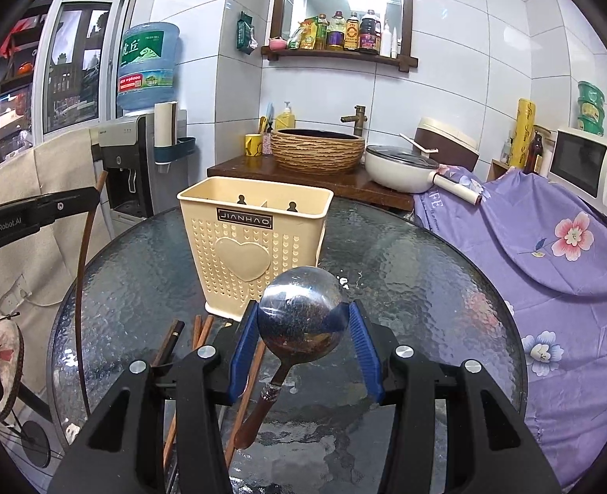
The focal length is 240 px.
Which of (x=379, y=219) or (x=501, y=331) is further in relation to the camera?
(x=379, y=219)

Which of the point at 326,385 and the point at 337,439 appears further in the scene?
the point at 326,385

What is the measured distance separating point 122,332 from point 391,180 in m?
0.810

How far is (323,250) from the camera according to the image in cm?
43.8

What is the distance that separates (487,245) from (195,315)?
758 millimetres

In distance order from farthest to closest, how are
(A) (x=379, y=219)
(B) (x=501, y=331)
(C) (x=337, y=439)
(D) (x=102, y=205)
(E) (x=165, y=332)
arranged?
(D) (x=102, y=205) → (A) (x=379, y=219) → (B) (x=501, y=331) → (E) (x=165, y=332) → (C) (x=337, y=439)

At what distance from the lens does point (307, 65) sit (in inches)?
37.99

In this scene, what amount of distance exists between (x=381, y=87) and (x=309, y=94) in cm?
36.6

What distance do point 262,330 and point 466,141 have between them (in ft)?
3.575

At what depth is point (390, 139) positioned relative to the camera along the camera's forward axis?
1056 mm

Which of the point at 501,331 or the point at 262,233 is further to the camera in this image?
the point at 501,331

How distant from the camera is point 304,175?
0.834m

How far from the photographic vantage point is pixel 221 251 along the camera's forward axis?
8.84 inches

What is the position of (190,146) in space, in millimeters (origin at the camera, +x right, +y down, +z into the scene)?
(-454, -403, 832)

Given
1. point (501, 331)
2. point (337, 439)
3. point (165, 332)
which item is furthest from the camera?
point (501, 331)

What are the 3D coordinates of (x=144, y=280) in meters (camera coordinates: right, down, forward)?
(-0.251, 0.054, 0.319)

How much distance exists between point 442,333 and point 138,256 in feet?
1.671

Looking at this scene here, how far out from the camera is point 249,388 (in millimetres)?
201

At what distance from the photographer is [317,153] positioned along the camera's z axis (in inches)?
30.90

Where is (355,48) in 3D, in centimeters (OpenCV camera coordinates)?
(23.5, -89.7, 79.9)

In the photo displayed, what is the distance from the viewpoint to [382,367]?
7.0cm

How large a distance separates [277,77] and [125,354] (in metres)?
1.307

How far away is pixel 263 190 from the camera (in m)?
0.255
